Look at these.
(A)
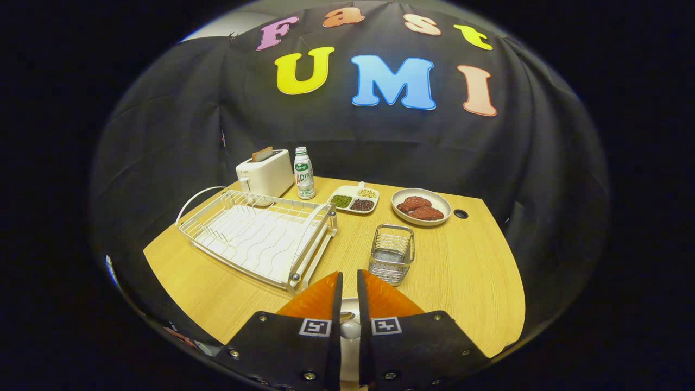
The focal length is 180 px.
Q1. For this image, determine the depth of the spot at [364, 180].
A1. Approximately 822 millimetres.

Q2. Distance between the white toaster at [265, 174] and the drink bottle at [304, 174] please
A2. Approximately 131 millimetres.

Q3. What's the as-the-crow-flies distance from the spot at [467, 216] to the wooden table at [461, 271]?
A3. Approximately 285 millimetres.

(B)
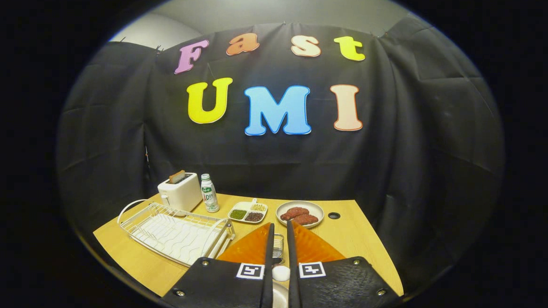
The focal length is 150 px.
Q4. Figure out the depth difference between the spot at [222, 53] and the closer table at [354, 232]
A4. Approximately 286 millimetres.

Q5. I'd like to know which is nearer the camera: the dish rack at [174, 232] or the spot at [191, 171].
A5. The dish rack at [174, 232].

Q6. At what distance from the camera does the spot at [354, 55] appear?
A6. Approximately 673 millimetres.

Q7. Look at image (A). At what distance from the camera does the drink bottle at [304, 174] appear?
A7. Approximately 567 millimetres.

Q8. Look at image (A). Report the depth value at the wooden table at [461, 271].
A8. Approximately 324 millimetres.

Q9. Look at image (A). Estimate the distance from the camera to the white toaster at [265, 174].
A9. Approximately 521 millimetres.

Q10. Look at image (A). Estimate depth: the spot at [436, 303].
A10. Approximately 261 millimetres.

